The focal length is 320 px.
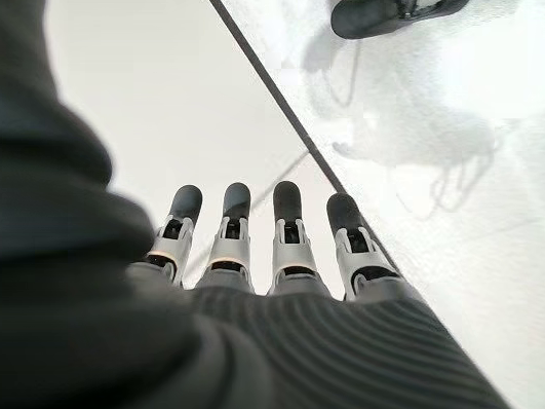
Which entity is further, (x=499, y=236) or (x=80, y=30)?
(x=499, y=236)

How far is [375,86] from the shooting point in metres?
0.534

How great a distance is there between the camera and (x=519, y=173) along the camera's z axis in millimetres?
527

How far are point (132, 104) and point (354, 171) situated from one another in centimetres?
39.3

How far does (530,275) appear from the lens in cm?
56.4

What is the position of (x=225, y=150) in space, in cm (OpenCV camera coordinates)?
(-6.1, -7.0, 40.5)

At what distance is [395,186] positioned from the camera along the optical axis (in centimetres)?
57.3

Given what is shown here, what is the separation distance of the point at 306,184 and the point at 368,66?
21.5cm

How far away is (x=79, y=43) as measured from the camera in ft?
0.981

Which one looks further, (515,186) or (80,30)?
(515,186)

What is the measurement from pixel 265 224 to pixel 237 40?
1.229 feet

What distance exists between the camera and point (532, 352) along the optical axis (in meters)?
0.599

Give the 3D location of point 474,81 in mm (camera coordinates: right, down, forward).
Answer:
(290, -180, 497)

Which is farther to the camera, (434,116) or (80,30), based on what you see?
(434,116)

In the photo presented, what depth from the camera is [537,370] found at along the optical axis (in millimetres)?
604

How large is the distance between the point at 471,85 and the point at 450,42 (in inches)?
2.76

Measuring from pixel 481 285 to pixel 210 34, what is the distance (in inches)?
24.08

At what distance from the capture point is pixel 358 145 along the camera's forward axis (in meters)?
0.569

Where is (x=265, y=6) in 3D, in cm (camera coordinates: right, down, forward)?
(-1.3, -34.4, 54.6)

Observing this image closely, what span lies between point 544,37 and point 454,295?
0.408m

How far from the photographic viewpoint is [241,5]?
0.556 m
